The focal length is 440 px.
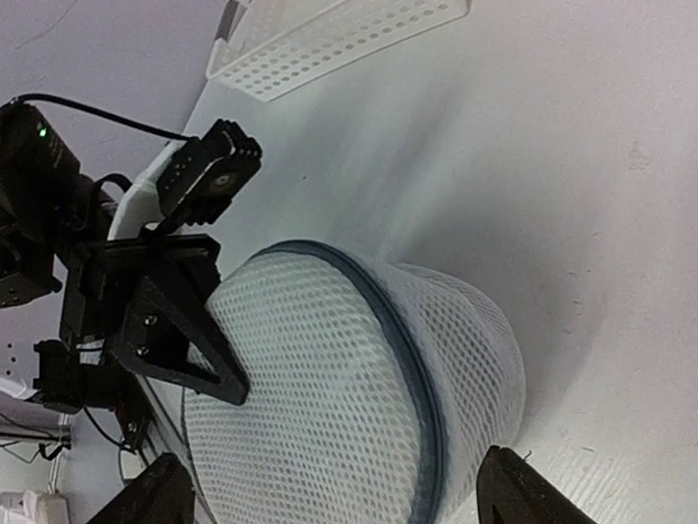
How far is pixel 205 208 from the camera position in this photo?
0.702 ft

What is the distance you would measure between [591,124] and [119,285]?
0.991 ft

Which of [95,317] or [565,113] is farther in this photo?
[565,113]

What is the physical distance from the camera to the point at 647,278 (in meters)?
0.217

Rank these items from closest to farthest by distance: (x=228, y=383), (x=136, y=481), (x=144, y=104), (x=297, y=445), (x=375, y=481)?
(x=136, y=481) → (x=375, y=481) → (x=297, y=445) → (x=228, y=383) → (x=144, y=104)

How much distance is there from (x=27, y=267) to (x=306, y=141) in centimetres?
29.3

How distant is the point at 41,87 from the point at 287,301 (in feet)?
1.903

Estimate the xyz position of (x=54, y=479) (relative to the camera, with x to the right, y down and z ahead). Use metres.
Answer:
(-0.625, 0.471, 0.717)

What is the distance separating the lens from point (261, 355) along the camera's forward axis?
19.1 centimetres

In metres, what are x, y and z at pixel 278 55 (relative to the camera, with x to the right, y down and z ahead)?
(-0.070, -0.207, 0.406)

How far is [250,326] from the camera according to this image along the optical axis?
195 millimetres

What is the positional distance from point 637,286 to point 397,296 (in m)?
0.165

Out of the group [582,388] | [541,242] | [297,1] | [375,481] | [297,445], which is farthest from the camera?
[297,1]

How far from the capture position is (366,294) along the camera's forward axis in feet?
0.501

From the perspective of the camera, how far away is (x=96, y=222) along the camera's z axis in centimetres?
23.8

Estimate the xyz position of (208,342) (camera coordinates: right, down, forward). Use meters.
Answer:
(-0.067, 0.039, 0.201)

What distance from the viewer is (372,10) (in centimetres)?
34.0

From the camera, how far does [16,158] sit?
7.34 inches

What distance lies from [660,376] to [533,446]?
87 millimetres

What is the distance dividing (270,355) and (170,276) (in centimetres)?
6.9

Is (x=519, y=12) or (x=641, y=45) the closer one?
(x=641, y=45)

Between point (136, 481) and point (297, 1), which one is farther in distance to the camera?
point (297, 1)

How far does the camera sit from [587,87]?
262mm
